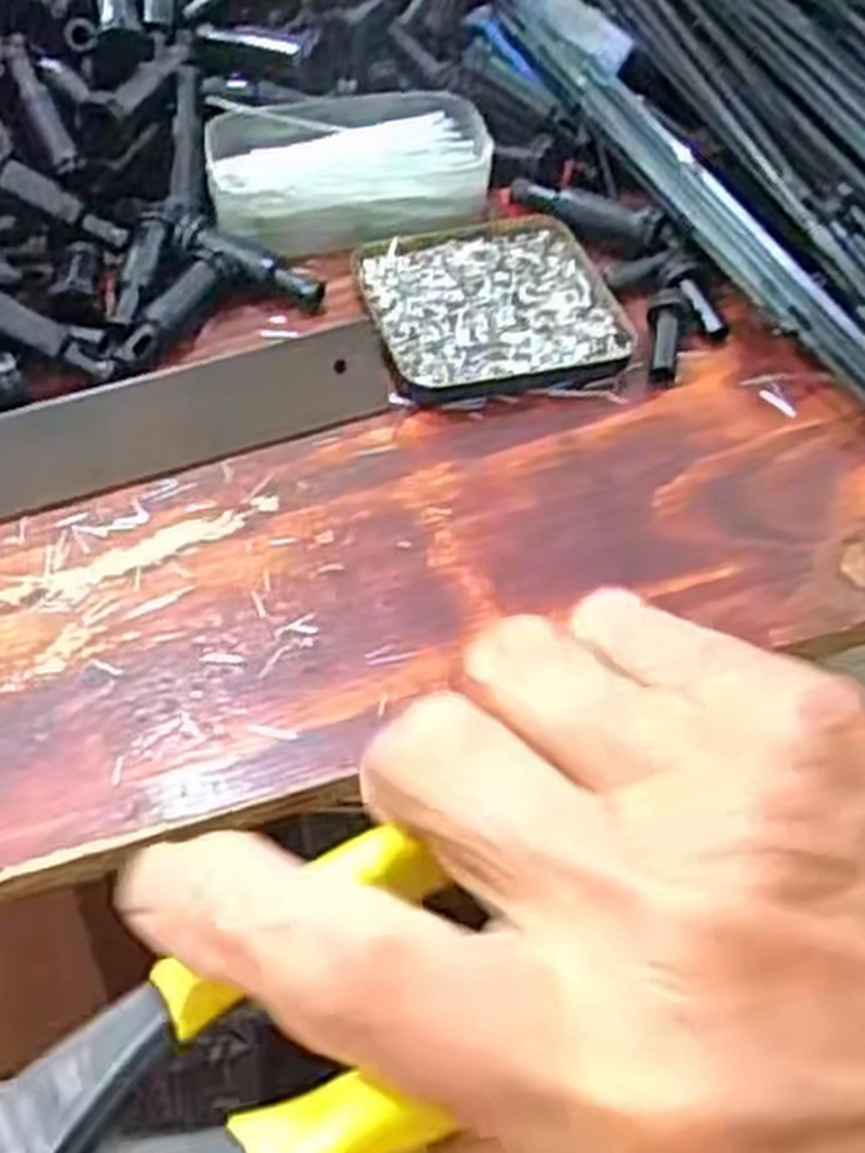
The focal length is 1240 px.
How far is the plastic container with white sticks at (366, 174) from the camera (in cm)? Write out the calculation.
Opposite edges: (208, 192), (492, 148)
Actual span: about 12.5 cm
Span in pixels = sqrt((492 - 208)^2 + (192 - 148)^2) = 287 px
Distance from the camera = focal length * actual span / span in pixels = 1240 * 12.5 / 287 = 54.0 cm
